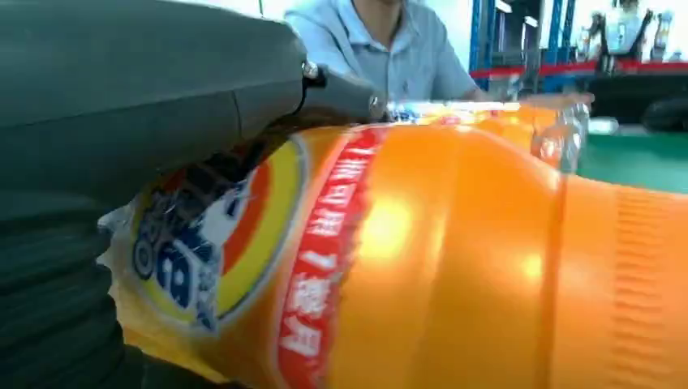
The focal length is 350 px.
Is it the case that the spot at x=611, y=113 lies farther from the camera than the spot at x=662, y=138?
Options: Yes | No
Yes
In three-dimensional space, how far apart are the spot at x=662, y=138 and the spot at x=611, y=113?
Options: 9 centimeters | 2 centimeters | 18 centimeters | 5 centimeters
18 centimeters
